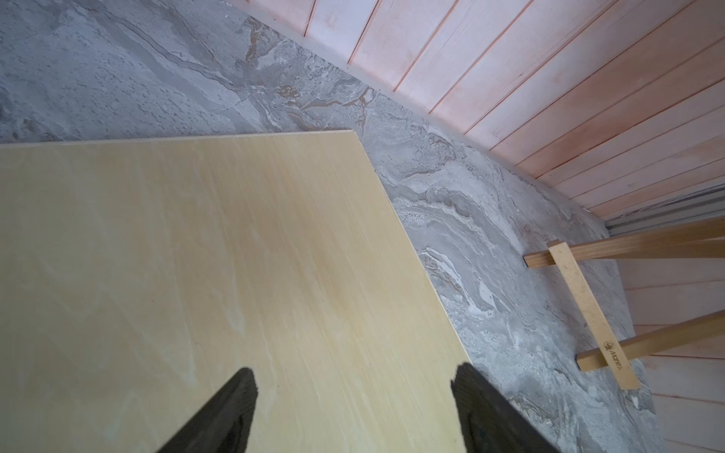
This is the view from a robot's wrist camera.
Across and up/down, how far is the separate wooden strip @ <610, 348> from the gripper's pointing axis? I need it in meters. Right by 0.320 meters, down by 0.177 meters
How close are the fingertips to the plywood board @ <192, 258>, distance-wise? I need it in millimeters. About 133 millimeters
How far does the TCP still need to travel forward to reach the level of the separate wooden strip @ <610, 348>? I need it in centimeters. About 15.9 centimeters
